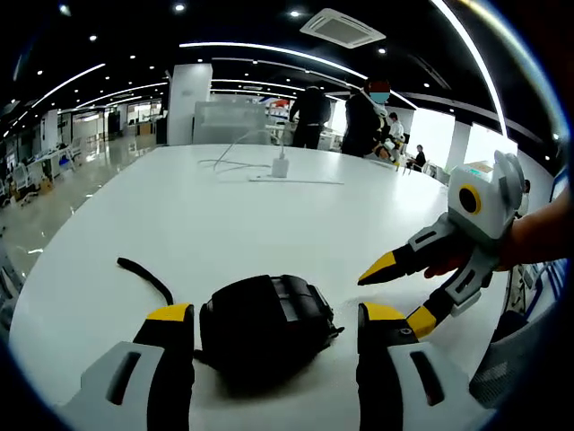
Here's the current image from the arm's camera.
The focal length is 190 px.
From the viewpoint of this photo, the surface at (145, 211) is 30 cm away.
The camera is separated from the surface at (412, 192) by 70 cm.
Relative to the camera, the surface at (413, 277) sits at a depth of 24 cm.
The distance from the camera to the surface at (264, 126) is 109 cm.
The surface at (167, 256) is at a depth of 22 cm.
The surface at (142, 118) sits 387 cm from the camera.
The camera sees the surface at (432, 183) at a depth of 116 cm.
